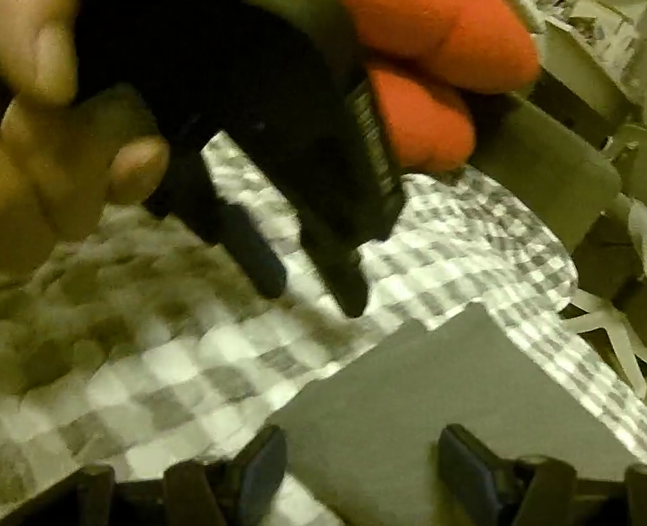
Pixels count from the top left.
Q: Identify the one closer to the camera: point (142,246) or point (628,317).
(A) point (628,317)
(B) point (142,246)
A: B
Q: how far away is point (548,200) from the camera in this shot
(A) 1.198 m
(B) 0.604 m
A: B
Q: Please compare point (643,264) and point (271,220) and say which is nearer to the camera.
(A) point (643,264)
(B) point (271,220)
A: B
Q: Given 0.095 m, is point (217,331) nearer the camera than that?
(A) Yes
(B) No
A: B
Q: Find the distance between point (350,296) and the camera.
(A) 0.409 m
(B) 0.195 m
(C) 0.283 m
(D) 0.135 m
A: B
